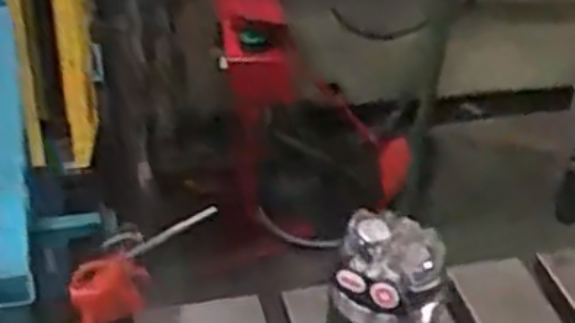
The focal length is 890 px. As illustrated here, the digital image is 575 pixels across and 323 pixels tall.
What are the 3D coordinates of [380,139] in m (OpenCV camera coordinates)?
(0.218, -0.051, 2.094)

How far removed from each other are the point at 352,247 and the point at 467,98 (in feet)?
5.553

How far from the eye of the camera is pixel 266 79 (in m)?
1.719

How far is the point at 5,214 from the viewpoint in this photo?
1250 millimetres

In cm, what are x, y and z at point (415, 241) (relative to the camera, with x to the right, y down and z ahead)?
(9.0, 5.7, 62.6)

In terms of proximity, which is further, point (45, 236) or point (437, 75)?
point (437, 75)

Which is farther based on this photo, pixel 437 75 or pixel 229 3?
pixel 437 75

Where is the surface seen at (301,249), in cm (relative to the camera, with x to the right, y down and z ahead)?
(3.0, 18.7, 190.7)

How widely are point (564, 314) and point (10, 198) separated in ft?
2.609

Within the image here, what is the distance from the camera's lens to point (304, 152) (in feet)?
7.030

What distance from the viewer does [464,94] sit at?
2.191 metres

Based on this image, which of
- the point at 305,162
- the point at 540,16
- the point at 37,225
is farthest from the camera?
the point at 305,162

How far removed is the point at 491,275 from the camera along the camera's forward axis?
0.846m

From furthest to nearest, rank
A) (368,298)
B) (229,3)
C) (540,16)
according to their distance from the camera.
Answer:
(540,16)
(229,3)
(368,298)

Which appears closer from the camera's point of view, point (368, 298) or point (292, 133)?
point (368, 298)

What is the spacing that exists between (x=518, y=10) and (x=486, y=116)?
1.358 ft

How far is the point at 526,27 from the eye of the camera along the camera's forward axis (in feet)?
6.601

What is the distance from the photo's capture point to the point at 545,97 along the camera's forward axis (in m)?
2.251

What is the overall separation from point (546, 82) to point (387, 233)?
1684 mm

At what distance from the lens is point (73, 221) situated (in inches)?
52.23

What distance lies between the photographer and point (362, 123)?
205.9 cm

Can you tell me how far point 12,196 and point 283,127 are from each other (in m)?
0.929

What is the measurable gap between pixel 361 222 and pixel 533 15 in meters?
1.494
